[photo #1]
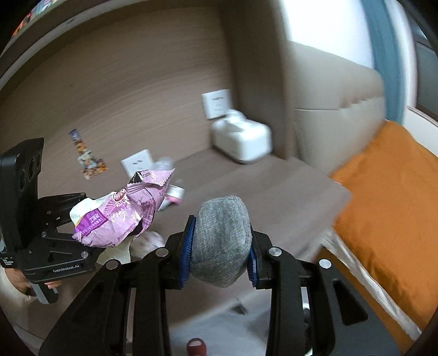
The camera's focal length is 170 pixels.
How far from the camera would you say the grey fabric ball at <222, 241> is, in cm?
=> 8.9
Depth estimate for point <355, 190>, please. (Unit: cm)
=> 58.2
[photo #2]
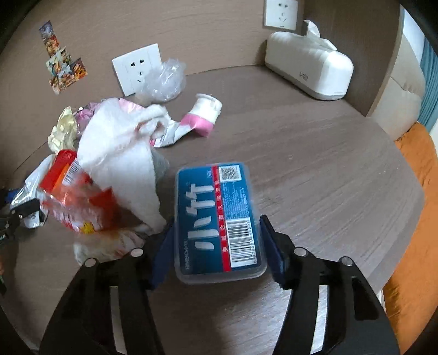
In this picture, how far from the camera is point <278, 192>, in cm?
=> 14.3
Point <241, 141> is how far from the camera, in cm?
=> 17.5
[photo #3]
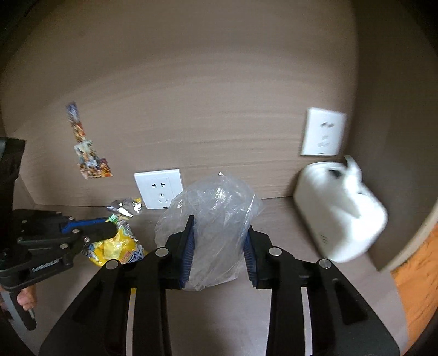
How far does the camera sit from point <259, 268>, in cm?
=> 6.8
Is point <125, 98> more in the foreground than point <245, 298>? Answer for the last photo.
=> no
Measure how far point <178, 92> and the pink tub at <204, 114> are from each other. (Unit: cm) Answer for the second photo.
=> 10.6
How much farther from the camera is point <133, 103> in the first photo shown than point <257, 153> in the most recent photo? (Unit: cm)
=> 8.7
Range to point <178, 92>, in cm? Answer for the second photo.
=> 22.1
